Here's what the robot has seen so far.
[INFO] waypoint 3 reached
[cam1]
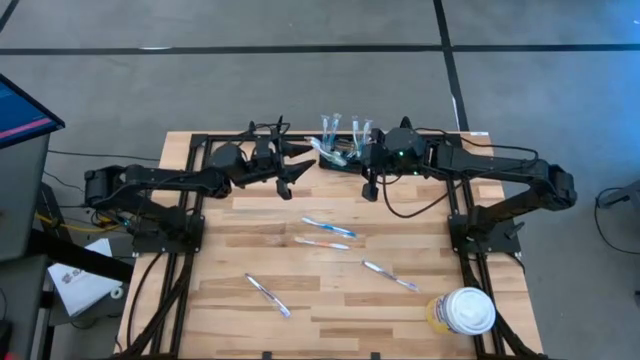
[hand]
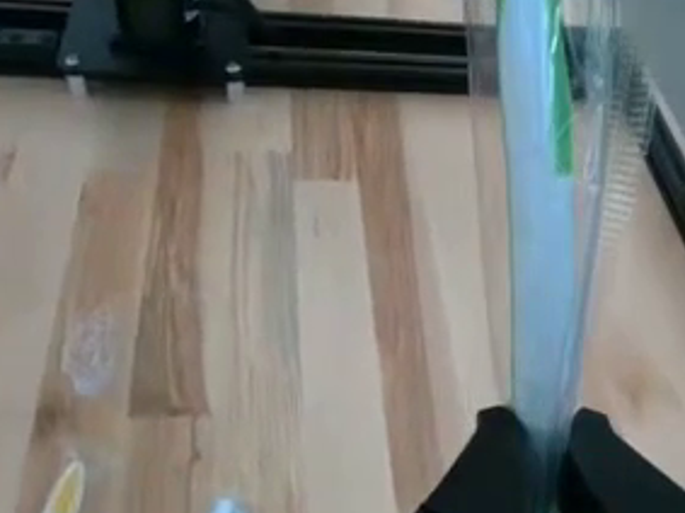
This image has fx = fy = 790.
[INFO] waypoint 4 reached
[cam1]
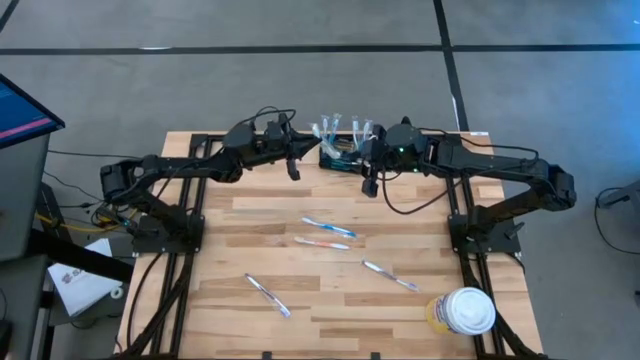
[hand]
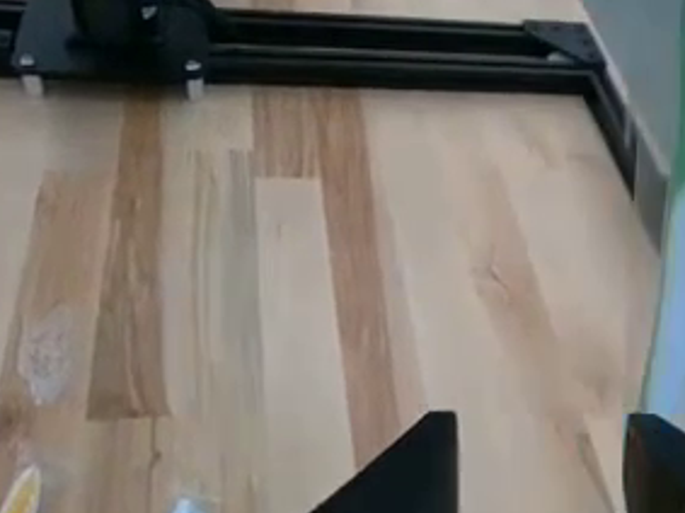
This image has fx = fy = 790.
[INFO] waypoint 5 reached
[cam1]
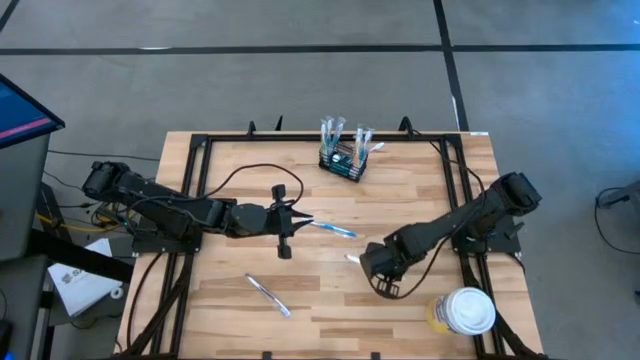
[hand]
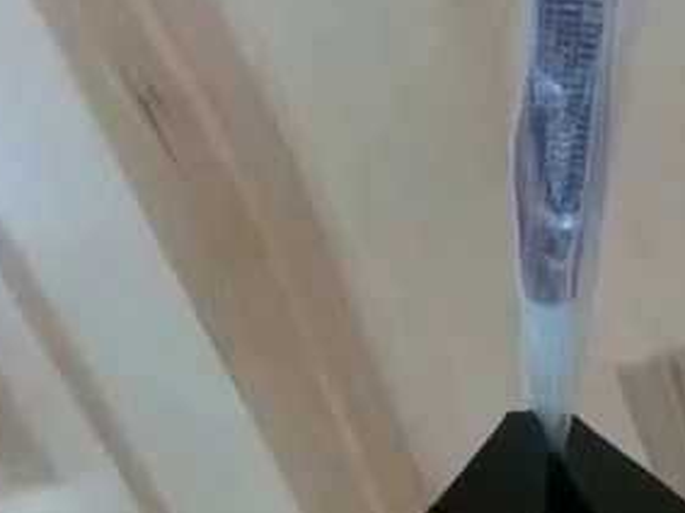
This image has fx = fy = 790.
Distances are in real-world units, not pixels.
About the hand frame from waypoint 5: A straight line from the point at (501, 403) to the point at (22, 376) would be 12 cm long.
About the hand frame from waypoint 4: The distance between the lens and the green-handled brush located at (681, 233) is 14 cm.
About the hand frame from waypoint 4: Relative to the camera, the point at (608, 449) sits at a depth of 41 cm.
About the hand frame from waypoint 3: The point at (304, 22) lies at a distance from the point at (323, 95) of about 7 cm.
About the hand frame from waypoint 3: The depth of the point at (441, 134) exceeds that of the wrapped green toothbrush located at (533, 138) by 49 cm.
